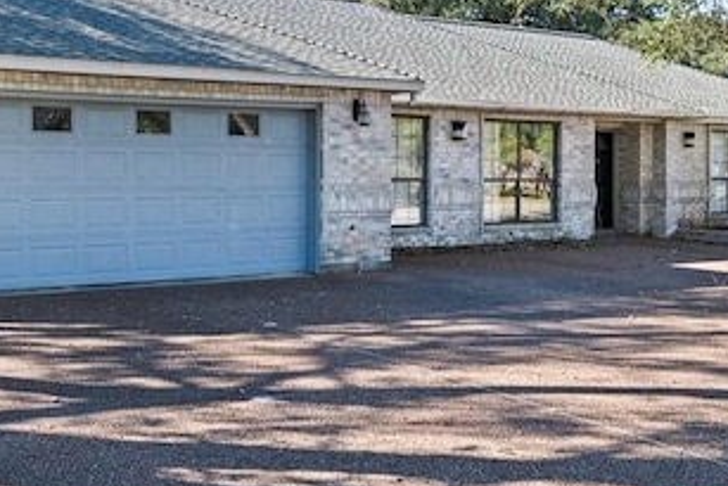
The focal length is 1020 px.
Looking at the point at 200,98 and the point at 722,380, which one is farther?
the point at 200,98

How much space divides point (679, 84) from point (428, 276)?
11.1 m

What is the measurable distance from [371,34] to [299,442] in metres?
14.5

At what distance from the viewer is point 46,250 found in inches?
444

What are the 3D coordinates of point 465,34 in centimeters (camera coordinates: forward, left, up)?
(2156, -217, 447)

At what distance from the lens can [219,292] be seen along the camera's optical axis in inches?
455

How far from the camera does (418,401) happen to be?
666 centimetres

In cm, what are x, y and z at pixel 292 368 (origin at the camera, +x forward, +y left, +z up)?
(764, 53, -93)

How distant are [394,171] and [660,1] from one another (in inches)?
205

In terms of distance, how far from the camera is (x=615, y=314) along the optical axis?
34.7 ft

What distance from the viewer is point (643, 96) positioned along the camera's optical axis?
1982 cm

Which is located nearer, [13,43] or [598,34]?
[13,43]

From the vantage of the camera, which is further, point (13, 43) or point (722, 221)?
point (722, 221)

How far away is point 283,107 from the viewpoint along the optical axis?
42.1 ft

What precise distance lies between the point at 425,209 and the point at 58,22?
6.91m

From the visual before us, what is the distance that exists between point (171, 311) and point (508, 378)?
4.01 m

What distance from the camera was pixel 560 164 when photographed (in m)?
18.3

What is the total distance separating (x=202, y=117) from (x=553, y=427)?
7.34 m

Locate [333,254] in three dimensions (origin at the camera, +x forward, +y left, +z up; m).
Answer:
(13.39, 0.41, -0.15)

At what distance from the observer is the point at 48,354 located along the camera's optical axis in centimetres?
797

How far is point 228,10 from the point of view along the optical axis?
707 inches

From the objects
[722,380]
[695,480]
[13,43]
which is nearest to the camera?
[695,480]

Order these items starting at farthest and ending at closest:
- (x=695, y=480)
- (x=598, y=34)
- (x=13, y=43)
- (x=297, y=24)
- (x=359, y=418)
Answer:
(x=598, y=34)
(x=297, y=24)
(x=13, y=43)
(x=359, y=418)
(x=695, y=480)
